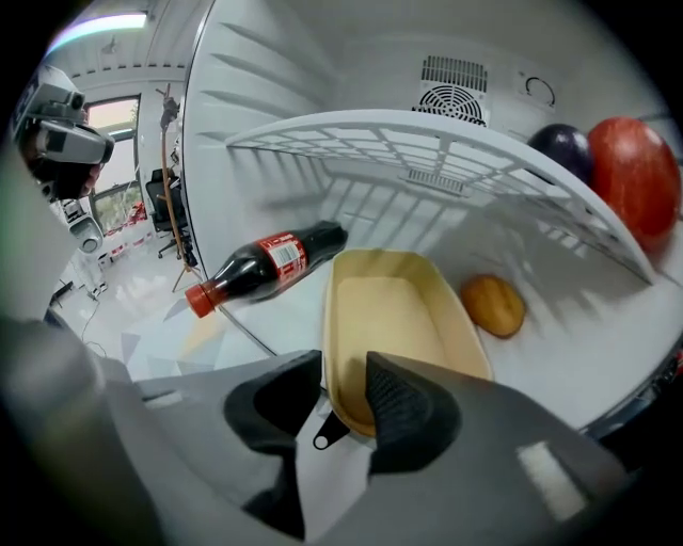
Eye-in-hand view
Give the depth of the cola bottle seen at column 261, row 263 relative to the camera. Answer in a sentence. In this image, the depth of the cola bottle seen at column 261, row 263 is roughly 151 mm.
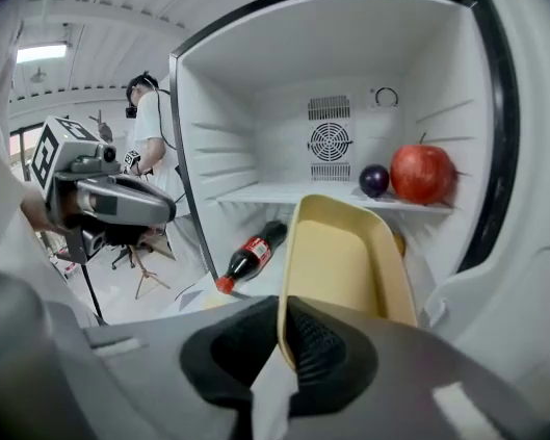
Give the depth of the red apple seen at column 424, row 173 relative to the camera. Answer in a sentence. In this image, the depth of the red apple seen at column 424, row 173 is roughly 125 mm.
